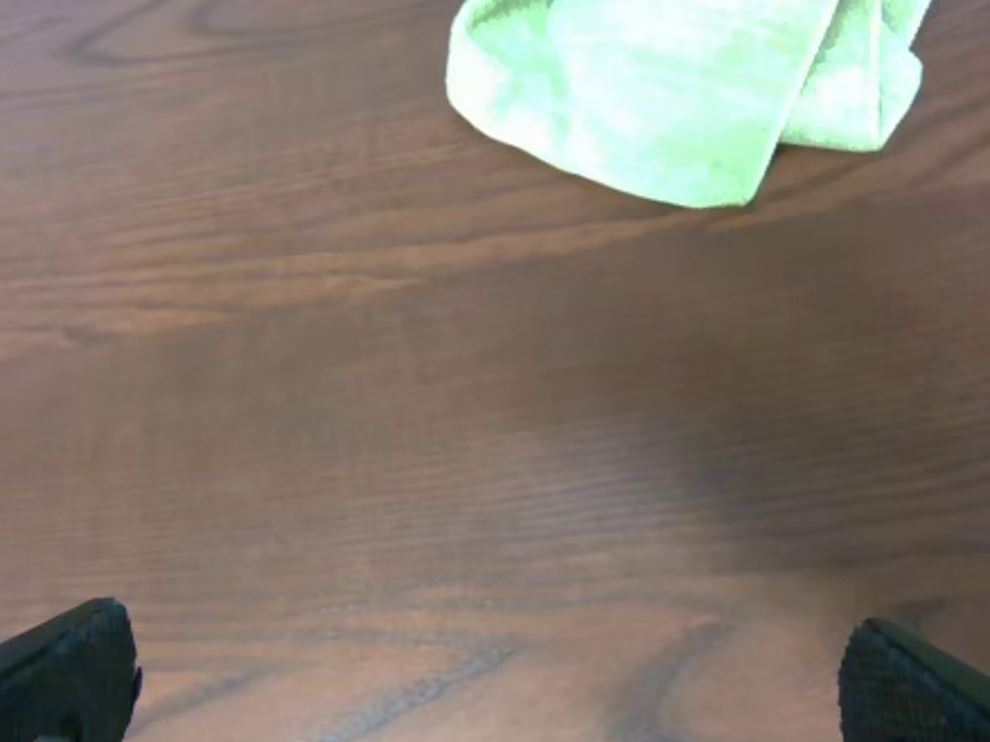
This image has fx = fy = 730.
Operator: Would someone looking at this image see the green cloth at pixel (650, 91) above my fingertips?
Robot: Yes.
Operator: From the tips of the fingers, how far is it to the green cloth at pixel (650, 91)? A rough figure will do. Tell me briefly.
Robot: Around 34 centimetres, I'd say.
